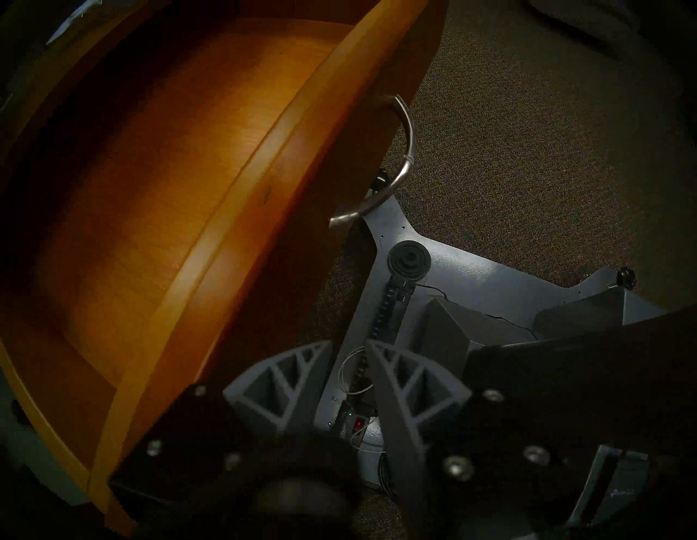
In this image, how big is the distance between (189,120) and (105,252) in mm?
142

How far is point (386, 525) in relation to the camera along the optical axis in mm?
514

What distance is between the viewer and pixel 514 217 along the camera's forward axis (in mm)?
741

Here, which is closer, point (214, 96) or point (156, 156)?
point (156, 156)

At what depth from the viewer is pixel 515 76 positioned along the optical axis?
0.936 m

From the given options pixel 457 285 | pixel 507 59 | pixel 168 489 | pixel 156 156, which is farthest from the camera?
pixel 507 59

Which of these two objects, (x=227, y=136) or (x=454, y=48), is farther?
(x=454, y=48)

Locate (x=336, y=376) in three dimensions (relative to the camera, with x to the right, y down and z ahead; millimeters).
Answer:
(-22, 217, 538)

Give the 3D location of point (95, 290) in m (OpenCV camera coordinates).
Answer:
(-0.197, 0.015, 0.175)

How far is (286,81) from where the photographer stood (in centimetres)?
23.5

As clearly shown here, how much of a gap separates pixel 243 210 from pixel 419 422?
9.2 centimetres

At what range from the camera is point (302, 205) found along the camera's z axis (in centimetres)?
10.4

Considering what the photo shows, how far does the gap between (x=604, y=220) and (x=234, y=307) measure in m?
1.106

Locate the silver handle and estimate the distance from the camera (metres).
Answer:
[411,140], 0.157 metres

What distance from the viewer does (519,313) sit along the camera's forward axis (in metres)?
0.559

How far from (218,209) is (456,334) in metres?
0.463

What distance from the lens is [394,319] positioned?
1.644ft

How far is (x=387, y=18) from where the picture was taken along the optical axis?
138mm
